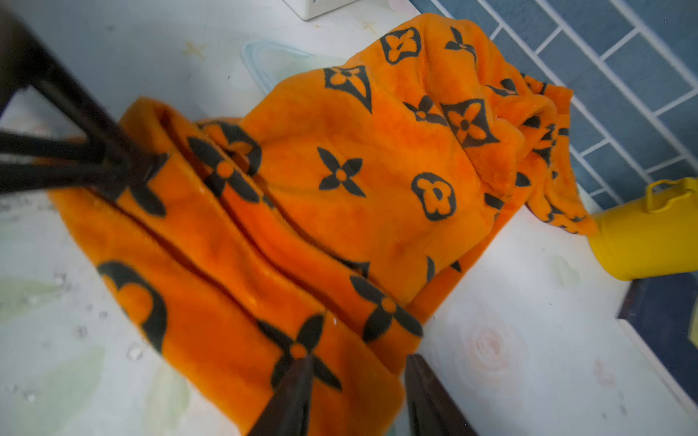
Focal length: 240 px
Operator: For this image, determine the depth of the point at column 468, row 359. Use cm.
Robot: 21.9 centimeters.
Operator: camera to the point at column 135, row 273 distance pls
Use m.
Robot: 0.139 meters.
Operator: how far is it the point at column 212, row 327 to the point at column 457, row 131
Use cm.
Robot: 27.8 centimeters.
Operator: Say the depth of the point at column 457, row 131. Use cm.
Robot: 26.8 centimeters.
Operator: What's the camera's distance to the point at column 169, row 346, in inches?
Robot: 5.2 inches.
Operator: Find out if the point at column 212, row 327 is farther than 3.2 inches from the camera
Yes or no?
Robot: Yes.
